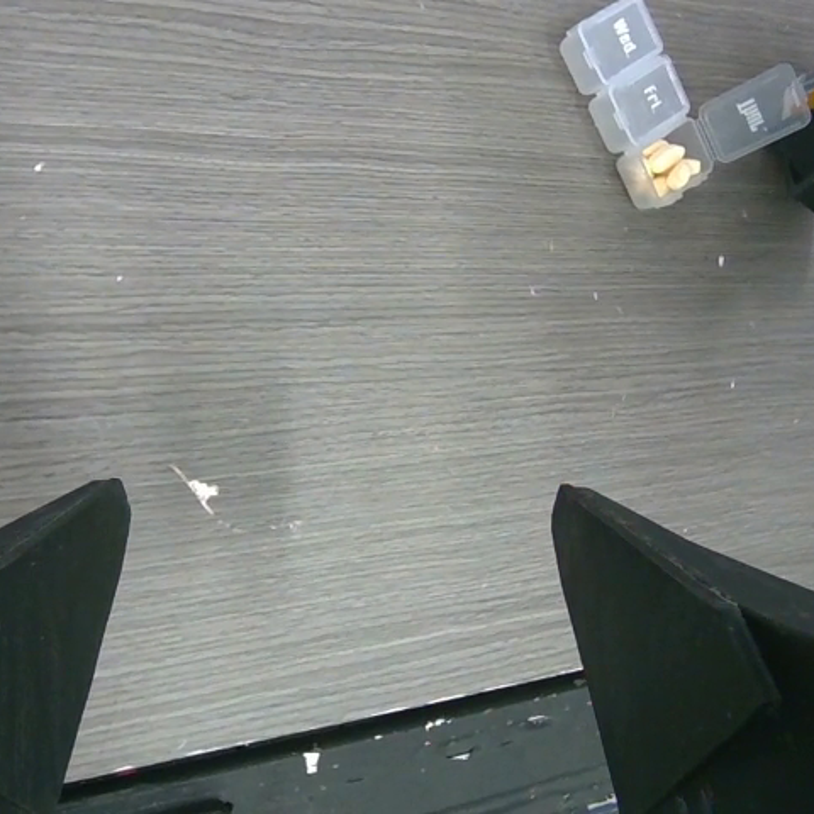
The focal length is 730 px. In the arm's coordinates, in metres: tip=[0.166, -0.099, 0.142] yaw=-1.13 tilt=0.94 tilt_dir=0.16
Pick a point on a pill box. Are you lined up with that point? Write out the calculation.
Pill box: at (613, 41)
Spot straight below the gripper: (210, 460)
Error right in the image ≈ 0.165 m
Error up in the image ≈ 0.177 m
Image right, in the arm's axes = (cos(yaw), sin(yaw)) = (cos(-1.13), sin(-1.13)) = (0.427, -0.904)
Image up, in the arm's axes = (-sin(yaw), cos(yaw)) = (0.904, 0.427)
Move = error right × image right + error up × image up = 0.165 × (0.427, -0.904) + 0.177 × (0.904, 0.427) = (0.230, -0.074) m
New position = tip + move = (0.166, -0.099) + (0.230, -0.074) = (0.396, -0.173) m
Length of the move = √(0.230² + (-0.074)²) = 0.242 m
Lined up (within 0.02 m)? 0.242 ≥ 0.02, so no
